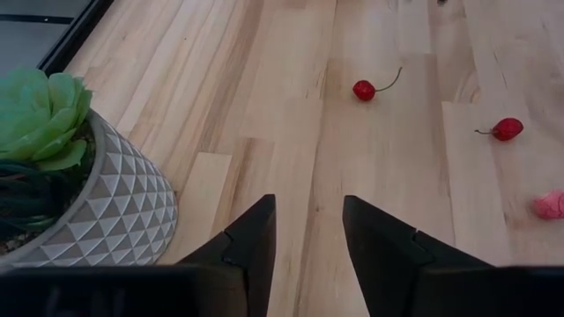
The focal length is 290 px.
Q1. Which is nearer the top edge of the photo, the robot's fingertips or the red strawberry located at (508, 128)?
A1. The red strawberry located at (508, 128)

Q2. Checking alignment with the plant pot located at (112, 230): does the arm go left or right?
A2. left

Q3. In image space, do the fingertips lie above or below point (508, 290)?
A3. Above

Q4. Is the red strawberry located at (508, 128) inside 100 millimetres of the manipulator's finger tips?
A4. No

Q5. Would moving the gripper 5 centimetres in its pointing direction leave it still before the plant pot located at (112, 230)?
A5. Yes

